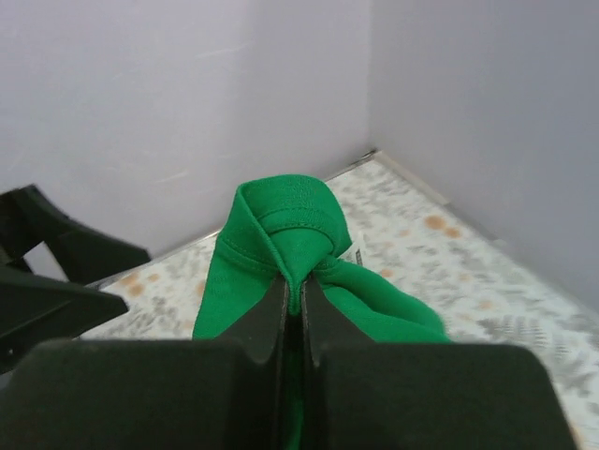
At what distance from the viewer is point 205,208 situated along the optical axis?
753 mm

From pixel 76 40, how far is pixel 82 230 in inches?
12.53

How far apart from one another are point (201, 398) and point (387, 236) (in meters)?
0.706

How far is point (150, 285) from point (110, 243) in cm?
38.7

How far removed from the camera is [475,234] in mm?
695

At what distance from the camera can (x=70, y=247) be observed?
31.2 centimetres

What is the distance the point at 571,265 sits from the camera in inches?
23.20

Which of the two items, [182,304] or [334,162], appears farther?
[334,162]

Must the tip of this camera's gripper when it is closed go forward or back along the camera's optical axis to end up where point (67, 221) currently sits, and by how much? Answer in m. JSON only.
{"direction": "forward", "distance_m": 0.162}

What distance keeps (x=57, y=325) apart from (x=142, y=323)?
41.9 centimetres

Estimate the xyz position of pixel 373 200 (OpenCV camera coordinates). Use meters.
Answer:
(0.158, -0.062, 0.788)

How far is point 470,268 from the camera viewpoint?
2.112 feet

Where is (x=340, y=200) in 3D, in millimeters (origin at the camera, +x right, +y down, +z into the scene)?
(87, -63, 798)

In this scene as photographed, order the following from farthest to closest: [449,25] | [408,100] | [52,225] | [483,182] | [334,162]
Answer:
1. [334,162]
2. [408,100]
3. [483,182]
4. [449,25]
5. [52,225]

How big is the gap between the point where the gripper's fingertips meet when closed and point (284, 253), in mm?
21

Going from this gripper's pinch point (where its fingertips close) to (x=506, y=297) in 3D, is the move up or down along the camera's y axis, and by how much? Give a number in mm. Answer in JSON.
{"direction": "down", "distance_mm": 93}

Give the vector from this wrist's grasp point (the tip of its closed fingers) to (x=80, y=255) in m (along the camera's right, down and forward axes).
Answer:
(-0.189, 0.004, 0.168)

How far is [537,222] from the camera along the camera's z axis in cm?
61.0

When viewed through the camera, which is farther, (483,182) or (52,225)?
(483,182)

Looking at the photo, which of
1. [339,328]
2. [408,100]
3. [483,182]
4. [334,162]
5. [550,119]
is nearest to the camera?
[339,328]

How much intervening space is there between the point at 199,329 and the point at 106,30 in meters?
0.520

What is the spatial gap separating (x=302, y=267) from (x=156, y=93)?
546 mm

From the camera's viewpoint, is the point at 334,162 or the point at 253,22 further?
the point at 334,162

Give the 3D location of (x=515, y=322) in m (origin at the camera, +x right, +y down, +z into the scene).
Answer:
(0.335, 0.144, 0.567)

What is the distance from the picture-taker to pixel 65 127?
0.530m

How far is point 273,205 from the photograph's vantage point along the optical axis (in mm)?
142

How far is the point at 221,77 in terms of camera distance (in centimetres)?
61.8
